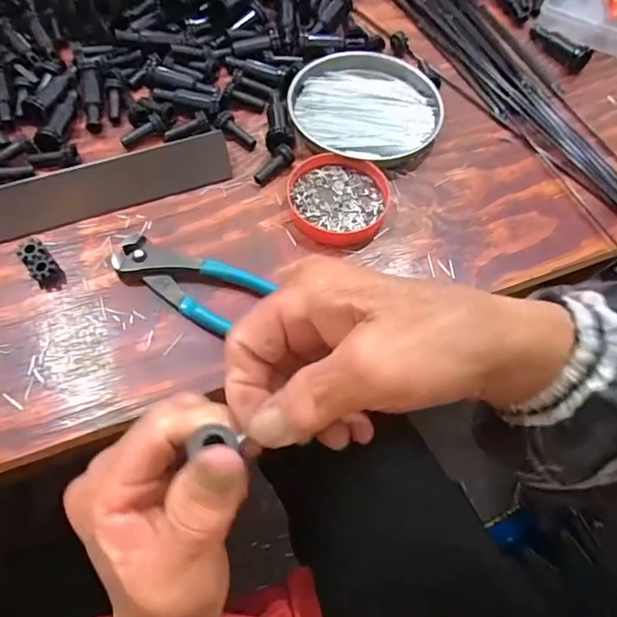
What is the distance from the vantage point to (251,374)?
0.213 m

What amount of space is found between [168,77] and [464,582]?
492 millimetres

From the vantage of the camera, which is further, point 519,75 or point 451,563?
point 519,75

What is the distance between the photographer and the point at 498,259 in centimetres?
40.5

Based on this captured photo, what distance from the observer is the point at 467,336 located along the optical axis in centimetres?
19.0

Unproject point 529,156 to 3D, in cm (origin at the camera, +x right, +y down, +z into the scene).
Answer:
(19.5, -13.4, 45.8)

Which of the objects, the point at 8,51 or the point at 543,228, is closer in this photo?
the point at 543,228

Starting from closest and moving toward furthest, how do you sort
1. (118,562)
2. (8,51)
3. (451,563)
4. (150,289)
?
(118,562) < (150,289) < (451,563) < (8,51)

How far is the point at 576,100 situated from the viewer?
50.2 centimetres

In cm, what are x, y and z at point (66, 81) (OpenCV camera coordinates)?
(-21.5, -20.2, 46.3)

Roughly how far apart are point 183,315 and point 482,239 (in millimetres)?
238

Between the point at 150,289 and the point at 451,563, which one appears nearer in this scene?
the point at 150,289

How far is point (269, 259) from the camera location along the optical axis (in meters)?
0.396

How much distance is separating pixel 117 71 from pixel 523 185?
37.1 centimetres

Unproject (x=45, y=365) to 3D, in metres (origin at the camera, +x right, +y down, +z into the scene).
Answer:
(-0.177, 0.038, 0.349)

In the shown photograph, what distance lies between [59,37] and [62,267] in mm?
264

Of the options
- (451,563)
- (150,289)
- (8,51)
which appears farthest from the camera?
(8,51)

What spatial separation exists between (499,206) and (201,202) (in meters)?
0.245

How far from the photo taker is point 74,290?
37.4 cm

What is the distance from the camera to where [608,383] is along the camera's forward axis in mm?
212

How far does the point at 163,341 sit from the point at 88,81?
25.9 centimetres

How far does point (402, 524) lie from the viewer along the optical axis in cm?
43.8

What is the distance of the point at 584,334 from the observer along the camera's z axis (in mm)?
214
